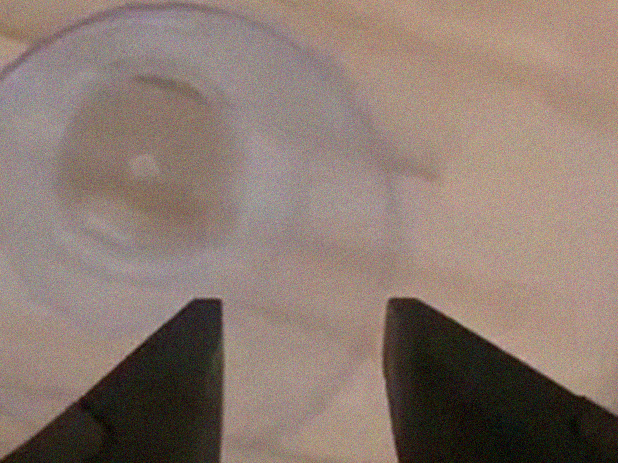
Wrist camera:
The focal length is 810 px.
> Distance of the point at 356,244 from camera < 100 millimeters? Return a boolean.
False
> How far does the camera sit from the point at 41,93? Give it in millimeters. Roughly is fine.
192 millimeters
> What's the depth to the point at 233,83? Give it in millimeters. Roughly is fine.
202 millimeters
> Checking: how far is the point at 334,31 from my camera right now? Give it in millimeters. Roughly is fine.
204 millimeters
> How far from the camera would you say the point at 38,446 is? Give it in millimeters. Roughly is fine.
65 millimeters
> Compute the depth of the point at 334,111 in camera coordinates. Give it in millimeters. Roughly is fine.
209 millimeters
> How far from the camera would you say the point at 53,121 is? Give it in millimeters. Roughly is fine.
194 millimeters
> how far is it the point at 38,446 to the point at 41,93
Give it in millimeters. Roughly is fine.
144 millimeters
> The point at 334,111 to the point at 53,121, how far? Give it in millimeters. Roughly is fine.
71 millimeters
